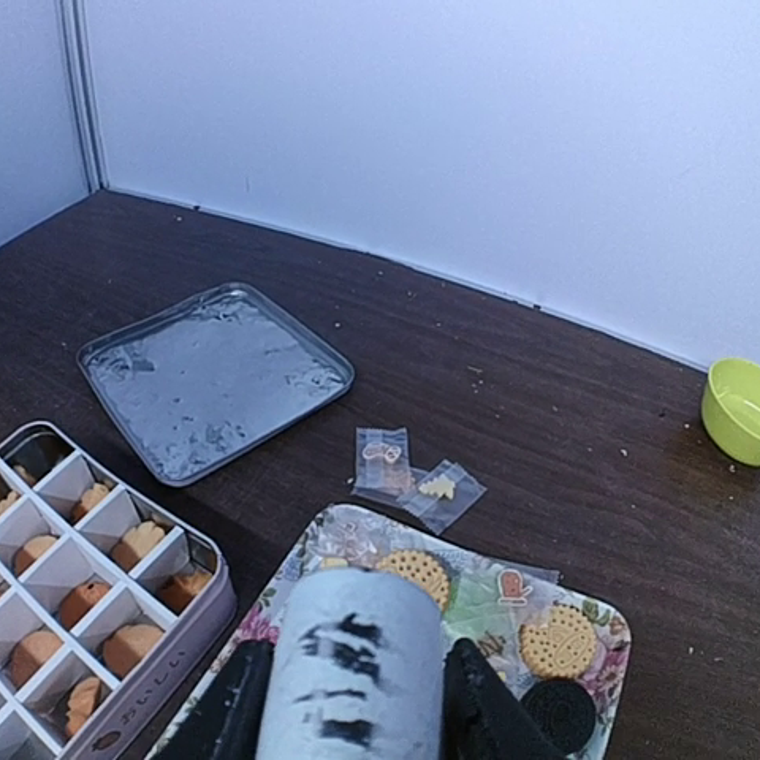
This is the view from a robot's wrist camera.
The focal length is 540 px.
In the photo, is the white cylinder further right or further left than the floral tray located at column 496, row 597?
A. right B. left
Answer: B
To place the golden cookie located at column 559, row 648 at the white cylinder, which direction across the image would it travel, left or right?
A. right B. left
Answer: B
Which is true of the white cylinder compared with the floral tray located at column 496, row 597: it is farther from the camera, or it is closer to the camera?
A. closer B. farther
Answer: A
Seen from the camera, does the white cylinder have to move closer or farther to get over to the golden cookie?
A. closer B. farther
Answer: B
